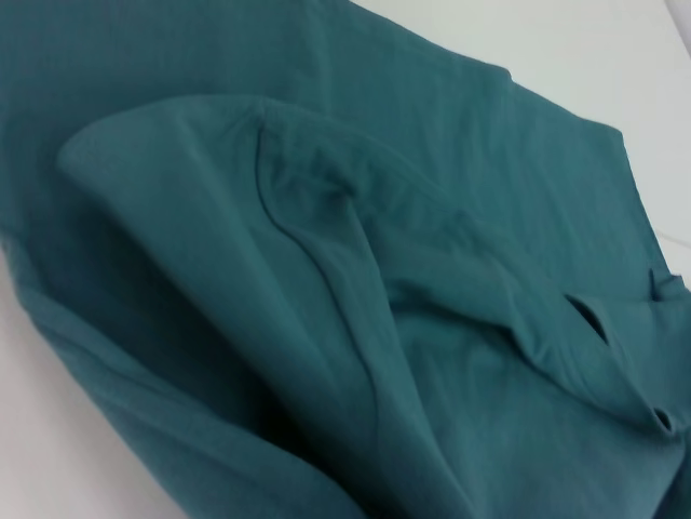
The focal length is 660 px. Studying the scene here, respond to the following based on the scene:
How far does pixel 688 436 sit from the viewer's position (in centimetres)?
43.8

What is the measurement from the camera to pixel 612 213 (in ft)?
1.785

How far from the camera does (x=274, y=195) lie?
30.9 cm

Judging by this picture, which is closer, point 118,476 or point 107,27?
point 118,476

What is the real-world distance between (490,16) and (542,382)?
33.7 cm

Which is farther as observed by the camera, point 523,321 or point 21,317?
point 523,321

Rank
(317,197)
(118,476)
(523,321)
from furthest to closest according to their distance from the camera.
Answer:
(523,321)
(317,197)
(118,476)

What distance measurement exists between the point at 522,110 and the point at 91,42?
34.4 cm

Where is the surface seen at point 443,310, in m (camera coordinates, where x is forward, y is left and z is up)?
(0.357, -0.057, -0.026)

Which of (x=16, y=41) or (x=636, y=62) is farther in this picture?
(x=636, y=62)

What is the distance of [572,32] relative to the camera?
0.680m

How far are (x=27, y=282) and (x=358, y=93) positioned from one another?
23.6cm

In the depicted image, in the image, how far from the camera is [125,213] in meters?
0.249

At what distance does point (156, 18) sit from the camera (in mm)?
323

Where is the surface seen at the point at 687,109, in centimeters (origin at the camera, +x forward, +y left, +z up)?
(80.8, -42.4, 18.8)

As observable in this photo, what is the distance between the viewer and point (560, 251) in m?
0.465

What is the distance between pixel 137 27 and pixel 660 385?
1.329ft

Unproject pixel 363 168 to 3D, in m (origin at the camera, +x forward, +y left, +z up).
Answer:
(0.346, -0.013, 0.050)

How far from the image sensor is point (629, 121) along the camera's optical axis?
66.7 cm

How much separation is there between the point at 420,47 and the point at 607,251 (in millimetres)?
210

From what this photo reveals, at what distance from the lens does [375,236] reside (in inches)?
13.47

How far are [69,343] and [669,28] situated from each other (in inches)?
37.85

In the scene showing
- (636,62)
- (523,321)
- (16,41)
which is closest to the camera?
(16,41)
